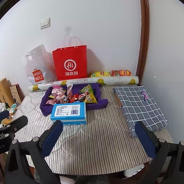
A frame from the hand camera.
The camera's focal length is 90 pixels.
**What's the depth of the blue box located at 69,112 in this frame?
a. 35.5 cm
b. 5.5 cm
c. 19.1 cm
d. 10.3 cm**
a

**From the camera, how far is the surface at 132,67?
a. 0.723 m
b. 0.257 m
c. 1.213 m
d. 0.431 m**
a

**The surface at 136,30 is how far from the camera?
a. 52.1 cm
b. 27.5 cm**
a

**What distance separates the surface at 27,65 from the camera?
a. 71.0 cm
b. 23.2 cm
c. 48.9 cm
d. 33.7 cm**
c

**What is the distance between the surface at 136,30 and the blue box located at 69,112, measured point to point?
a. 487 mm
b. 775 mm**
b

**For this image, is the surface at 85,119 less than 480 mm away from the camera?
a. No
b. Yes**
b

